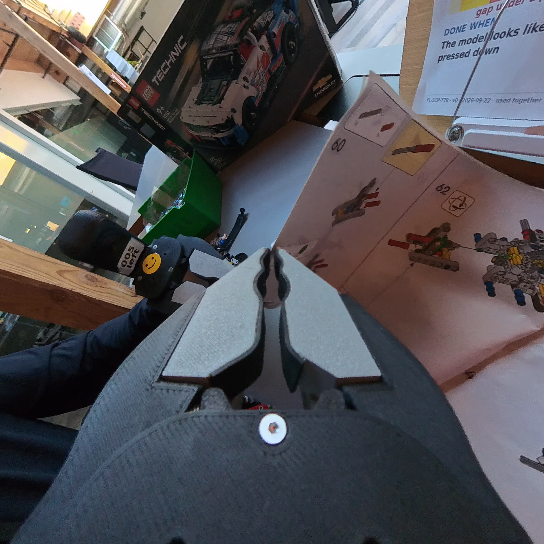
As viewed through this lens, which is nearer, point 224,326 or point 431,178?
point 224,326

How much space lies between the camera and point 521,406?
135 millimetres

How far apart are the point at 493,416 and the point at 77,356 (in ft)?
1.732

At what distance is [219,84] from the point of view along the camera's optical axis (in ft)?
1.602

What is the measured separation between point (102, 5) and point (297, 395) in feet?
24.208

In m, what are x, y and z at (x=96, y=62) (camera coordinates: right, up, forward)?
(-3.497, 4.187, 4.555)

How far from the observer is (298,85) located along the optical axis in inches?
18.60

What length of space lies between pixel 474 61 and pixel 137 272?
34.5 cm

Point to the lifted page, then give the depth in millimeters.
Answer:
(368,206), 168 millimeters

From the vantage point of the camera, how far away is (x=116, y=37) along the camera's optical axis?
4720 mm

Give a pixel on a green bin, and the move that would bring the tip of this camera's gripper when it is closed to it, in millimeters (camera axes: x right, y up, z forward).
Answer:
[188, 203], offset (-166, 123, 304)

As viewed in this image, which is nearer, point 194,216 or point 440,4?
point 440,4

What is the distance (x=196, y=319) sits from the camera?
0.082 meters

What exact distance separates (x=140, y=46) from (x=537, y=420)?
7497 mm

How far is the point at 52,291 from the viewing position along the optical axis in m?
0.843

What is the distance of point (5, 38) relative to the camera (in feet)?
15.103

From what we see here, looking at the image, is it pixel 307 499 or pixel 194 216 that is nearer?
pixel 307 499

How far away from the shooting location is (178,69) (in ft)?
1.540

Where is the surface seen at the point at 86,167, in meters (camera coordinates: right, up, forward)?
(-0.855, 0.484, 1.052)
